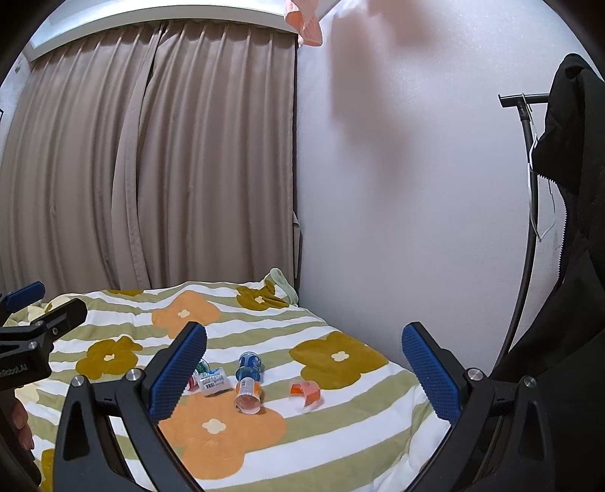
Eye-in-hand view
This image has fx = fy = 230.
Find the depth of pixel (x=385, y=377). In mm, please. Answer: It's about 472 millimetres away.
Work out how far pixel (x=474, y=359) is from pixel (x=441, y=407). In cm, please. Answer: About 61.9 centimetres, straight-line.
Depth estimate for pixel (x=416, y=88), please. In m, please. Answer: It's 0.499 metres away.
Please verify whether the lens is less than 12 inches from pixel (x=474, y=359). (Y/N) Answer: N
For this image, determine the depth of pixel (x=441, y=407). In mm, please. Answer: Close to 65 millimetres.
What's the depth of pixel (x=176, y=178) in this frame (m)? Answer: It's roughly 0.979 metres from the lens.
